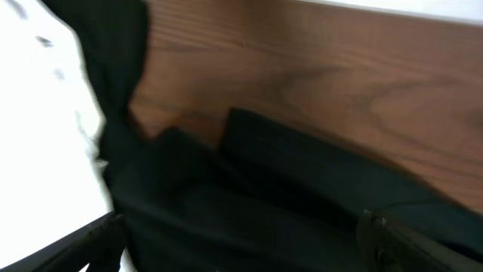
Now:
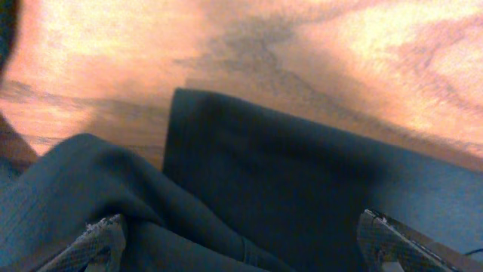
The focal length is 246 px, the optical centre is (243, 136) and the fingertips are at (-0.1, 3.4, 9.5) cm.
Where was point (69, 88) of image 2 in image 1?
[169, 101]
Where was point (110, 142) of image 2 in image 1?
[188, 134]
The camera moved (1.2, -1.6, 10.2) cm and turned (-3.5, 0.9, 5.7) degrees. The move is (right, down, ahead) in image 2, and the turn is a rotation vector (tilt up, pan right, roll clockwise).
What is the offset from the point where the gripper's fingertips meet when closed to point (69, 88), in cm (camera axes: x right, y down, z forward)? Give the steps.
Match in image 1: (169, 101)
Lens distortion: small
With the camera's turn undone = (169, 101) rotated by (3.5, -0.9, -5.7) degrees = (160, 93)
Parallax in x = 160 - 69 = 91 px
Pixels from centre = 160 - 243 = -83 px
Depth = (focal length * move right - pixels from centre * move ahead) / parallax = (246 * 1.2 - (-83) * 10.2) / 91 = (295.2 - (-846.6)) / 91 = 1141.8 / 91 = 12.5 cm
Right of the camera: about -9.0 cm
Down from the camera: about -2.4 cm
From the fingertips = (right, down, depth) - fingertips = (-9.0, -2.4, 12.5) - (-0.1, 3.4, 9.5) = (-8.9, -5.8, 3.0) cm
Is that point where the fingertips would close? no
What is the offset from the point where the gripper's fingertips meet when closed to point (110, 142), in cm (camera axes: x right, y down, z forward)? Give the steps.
Match in image 1: (188, 134)
Lens distortion: small
With the camera's turn undone = (188, 134) rotated by (3.5, -0.9, -5.7) degrees = (183, 125)
Parallax in x = 183 - 110 = 73 px
Pixels from centre = 183 - 243 = -60 px
Depth = (focal length * move right - pixels from centre * move ahead) / parallax = (246 * 1.2 - (-60) * 10.2) / 73 = (295.2 - (-612)) / 73 = 907.2 / 73 = 12.4 cm
Right of the camera = (x - centre x) * depth / focal length = (110 - 243) * 12.4 / 246 = -6.7 cm
Down from the camera = (y - centre y) * depth / focal length = (142 - 136) * 12.4 / 246 = 0.3 cm
From the fingertips = (right, down, depth) - fingertips = (-6.7, 0.3, 12.4) - (-0.1, 3.4, 9.5) = (-6.6, -3.1, 2.9) cm
Is that point where the fingertips would close? no
